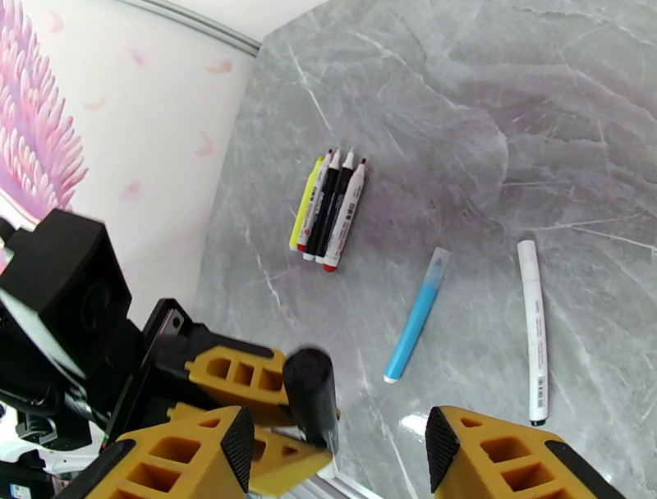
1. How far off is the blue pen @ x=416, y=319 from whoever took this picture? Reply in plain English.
Relative to the camera, the blue pen @ x=416, y=319 sits at a depth of 0.300 m.
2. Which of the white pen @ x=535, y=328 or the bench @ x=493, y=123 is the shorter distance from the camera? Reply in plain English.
From the camera's viewpoint, the closer of the white pen @ x=535, y=328 and the bench @ x=493, y=123 is the white pen.
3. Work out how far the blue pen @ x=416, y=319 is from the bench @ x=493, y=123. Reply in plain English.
The distance separating the blue pen @ x=416, y=319 and the bench @ x=493, y=123 is roughly 0.194 m.
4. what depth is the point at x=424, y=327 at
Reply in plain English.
Seen from the camera, the point at x=424, y=327 lies at a depth of 0.305 m.
